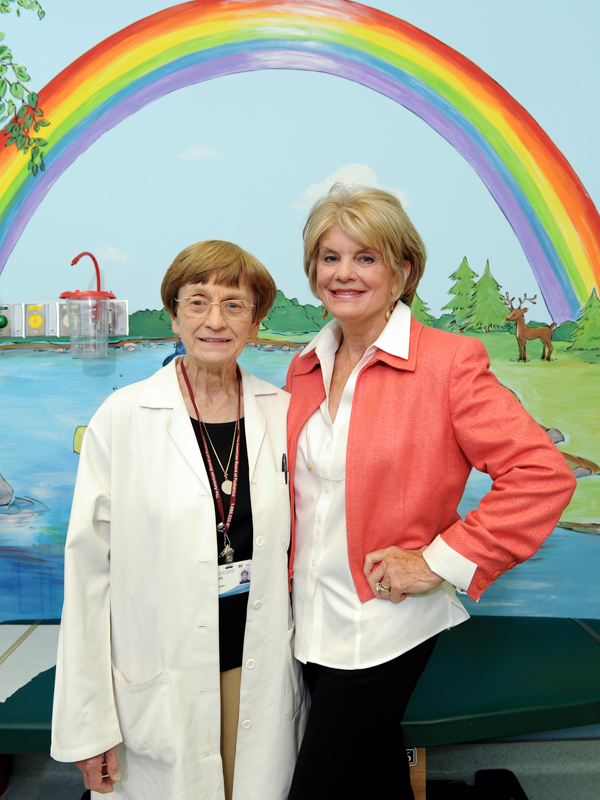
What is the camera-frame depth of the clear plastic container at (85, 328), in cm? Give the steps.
Edges: (88, 299), (88, 358)
True size across the line of sight ~ 24.4 cm
Apparent size = 358 - 299 = 59 px
Focal length ~ 610 px
Distance = focal length * true size / apparent size = 610 * 24.4 / 59 = 252.3 cm
